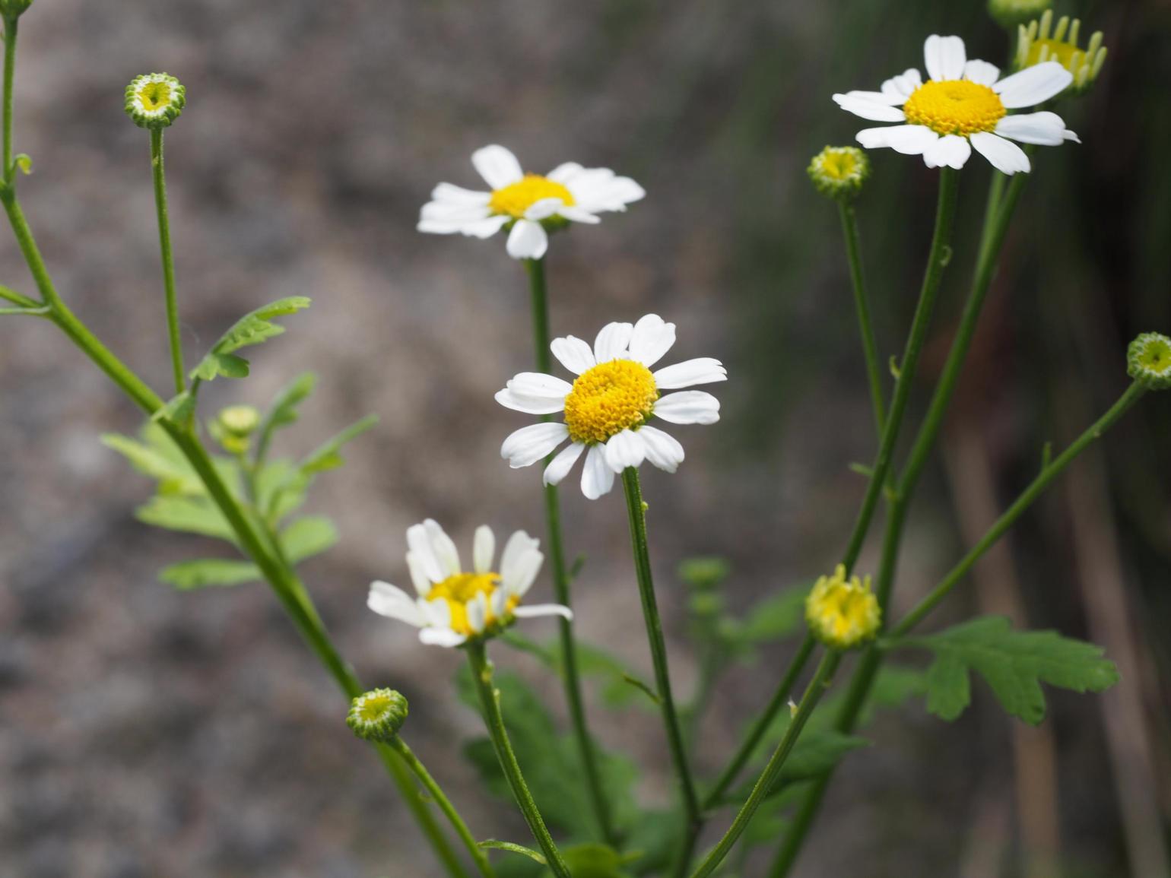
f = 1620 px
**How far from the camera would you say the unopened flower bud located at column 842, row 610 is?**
It's about 5.1 inches away.

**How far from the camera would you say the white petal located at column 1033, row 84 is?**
It's about 5.7 inches away.

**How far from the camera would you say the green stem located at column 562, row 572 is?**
It's about 6.2 inches away.

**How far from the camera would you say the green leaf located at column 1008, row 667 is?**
It's about 5.9 inches away.

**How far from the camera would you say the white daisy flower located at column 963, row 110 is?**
It's about 5.6 inches away.

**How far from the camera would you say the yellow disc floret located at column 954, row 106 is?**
It's about 5.6 inches away.

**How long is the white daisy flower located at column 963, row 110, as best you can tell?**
Maybe 0.8 inches.

